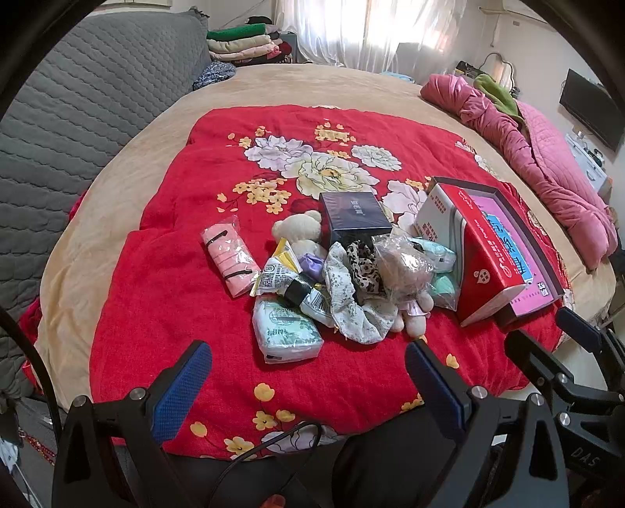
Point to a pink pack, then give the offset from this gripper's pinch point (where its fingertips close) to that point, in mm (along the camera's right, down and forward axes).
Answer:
[229,256], offset (-95, -54, 141)

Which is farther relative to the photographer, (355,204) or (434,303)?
(355,204)

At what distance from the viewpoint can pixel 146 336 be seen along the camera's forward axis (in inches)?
8.68

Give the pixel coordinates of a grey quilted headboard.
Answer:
[78, 110]

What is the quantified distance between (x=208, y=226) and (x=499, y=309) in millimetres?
423

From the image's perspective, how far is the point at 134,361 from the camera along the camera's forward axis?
0.200 m

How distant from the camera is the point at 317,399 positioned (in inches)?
8.07

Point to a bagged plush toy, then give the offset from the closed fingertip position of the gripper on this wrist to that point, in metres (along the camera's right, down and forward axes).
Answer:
[402, 270], offset (0.087, -0.037, 0.084)

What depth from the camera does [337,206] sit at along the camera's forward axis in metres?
0.281

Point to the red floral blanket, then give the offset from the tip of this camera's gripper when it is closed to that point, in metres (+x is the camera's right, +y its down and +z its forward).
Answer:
[164, 281], offset (-0.182, -0.024, 0.130)

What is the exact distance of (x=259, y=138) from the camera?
484 mm

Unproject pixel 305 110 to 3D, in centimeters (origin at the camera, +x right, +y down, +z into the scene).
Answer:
(-1.4, -45.8, 56.4)

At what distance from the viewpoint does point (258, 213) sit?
33.8 cm

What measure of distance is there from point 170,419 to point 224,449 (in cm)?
16.7

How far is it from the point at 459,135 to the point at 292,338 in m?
0.985

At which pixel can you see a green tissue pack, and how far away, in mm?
[285, 332], 211 mm

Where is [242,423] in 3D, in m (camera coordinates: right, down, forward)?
(-0.065, 0.144, 0.190)

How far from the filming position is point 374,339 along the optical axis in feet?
0.732

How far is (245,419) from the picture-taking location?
19.2cm

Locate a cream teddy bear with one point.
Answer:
[299,233]

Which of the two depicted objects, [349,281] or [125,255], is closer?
[349,281]

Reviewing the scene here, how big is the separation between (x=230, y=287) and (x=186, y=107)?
2.737 feet

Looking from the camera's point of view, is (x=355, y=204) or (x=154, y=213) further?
(x=154, y=213)
